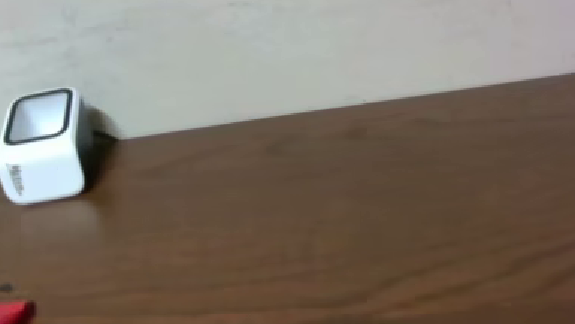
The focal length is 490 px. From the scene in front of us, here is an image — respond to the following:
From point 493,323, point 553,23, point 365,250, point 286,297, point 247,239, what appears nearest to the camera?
point 493,323

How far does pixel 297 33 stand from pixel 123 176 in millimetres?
259

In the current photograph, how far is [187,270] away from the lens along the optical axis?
370 millimetres

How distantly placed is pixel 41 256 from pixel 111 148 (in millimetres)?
216

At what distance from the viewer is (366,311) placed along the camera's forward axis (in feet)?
1.047

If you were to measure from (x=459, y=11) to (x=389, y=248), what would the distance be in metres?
0.336

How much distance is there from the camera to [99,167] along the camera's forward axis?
55.2cm

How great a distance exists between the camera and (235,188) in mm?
476

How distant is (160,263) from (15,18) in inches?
14.23

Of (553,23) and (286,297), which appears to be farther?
(553,23)

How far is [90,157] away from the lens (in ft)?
1.786

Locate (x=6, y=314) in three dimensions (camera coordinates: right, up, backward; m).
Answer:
(-0.199, -0.108, -0.312)

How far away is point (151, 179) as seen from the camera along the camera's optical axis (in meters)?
0.511

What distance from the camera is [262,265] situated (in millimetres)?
369

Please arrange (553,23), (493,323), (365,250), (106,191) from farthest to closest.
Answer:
(553,23) > (106,191) > (365,250) > (493,323)

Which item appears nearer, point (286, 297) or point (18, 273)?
point (286, 297)

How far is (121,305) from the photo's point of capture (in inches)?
13.47

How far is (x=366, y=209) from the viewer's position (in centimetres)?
42.2

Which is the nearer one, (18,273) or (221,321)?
(221,321)

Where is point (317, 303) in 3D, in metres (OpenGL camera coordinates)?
(0.019, -0.096, -0.328)

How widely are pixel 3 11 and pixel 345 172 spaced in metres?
0.427

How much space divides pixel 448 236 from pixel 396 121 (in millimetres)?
214

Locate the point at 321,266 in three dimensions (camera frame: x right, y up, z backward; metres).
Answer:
(0.024, -0.078, -0.362)
